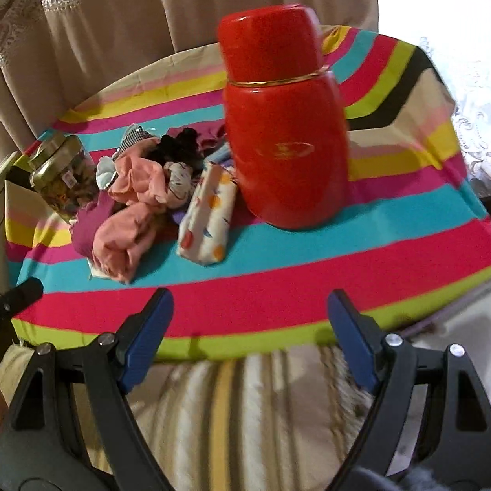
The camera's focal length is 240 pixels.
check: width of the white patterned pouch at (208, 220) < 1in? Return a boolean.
false

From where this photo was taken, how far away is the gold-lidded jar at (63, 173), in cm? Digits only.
33.5

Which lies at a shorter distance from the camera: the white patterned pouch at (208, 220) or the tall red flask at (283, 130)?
tall red flask

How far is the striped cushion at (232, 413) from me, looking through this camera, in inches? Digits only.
5.2

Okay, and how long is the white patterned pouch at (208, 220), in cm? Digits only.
11.9

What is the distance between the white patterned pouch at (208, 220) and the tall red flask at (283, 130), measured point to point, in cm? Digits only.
13.2

